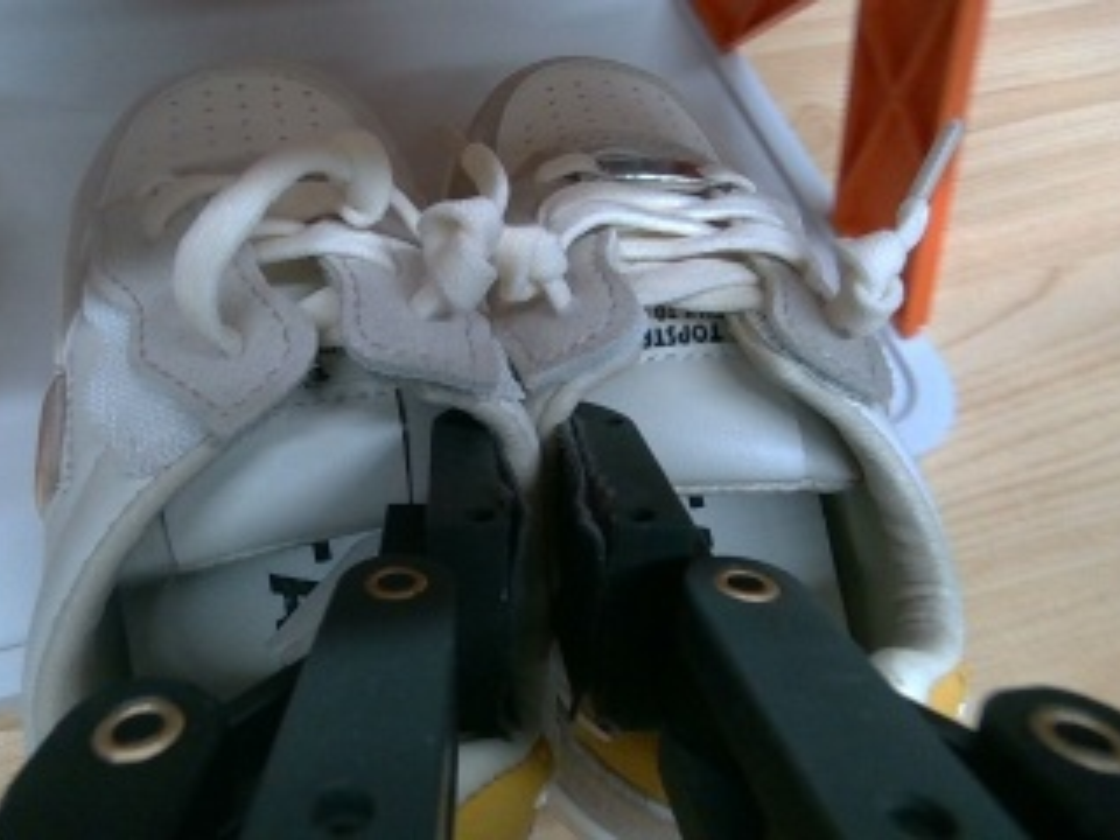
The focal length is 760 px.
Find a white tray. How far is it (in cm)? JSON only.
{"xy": [40, 64], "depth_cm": 21.8}
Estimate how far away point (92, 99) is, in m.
0.21
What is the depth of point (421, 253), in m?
0.10
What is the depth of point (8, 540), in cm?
15.7
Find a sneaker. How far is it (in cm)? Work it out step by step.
Location: (701, 327)
Edges: (530, 404), (886, 370)
Size in the image = √((886 - 530)² + (404 - 370)²) = 358 px
Actual size ≈ 4.8 cm
Distance from the camera = focal length · actual size / size in the image = 760 · 4.8 / 358 = 10.2 cm
